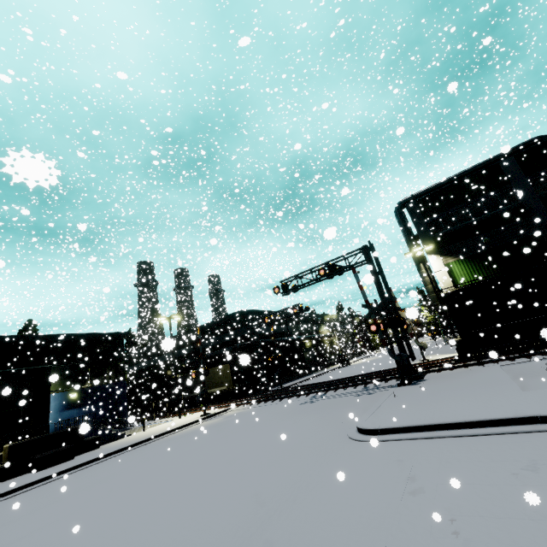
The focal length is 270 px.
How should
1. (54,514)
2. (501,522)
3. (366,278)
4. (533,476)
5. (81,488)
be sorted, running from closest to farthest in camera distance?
(366,278)
(501,522)
(533,476)
(54,514)
(81,488)

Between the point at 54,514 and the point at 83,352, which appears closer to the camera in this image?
the point at 54,514

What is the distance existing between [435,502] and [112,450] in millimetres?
18827

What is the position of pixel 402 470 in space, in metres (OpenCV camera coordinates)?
(3.01, 4.61, 6.41)

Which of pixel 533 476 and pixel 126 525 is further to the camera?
pixel 126 525

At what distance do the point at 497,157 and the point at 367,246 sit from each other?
1733 centimetres

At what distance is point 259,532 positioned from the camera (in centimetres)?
530

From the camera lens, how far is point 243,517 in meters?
6.00

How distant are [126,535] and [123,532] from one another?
25 cm

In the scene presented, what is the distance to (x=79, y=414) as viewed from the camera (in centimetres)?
2808

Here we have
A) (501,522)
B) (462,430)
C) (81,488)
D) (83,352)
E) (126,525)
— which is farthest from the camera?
(83,352)

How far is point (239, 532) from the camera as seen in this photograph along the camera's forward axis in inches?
214

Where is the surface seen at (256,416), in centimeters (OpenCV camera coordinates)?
(-113, 974, 1861)

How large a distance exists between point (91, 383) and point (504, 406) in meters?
35.5

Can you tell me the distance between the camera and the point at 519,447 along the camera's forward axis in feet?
20.3

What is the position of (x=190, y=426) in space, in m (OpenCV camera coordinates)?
(-6.39, 11.76, 20.97)

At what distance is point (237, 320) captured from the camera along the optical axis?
38562 millimetres

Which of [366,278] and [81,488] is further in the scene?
[81,488]

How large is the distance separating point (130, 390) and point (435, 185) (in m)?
53.0

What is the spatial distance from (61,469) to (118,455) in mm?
2771

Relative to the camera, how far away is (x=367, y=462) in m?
7.27

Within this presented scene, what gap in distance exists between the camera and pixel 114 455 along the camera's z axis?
53.7 ft

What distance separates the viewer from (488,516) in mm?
4281
